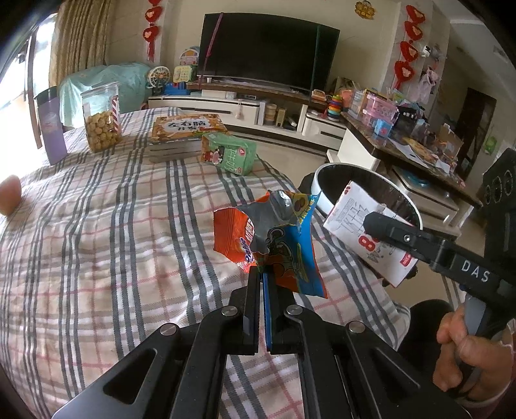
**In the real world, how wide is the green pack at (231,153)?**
About 5.6 cm

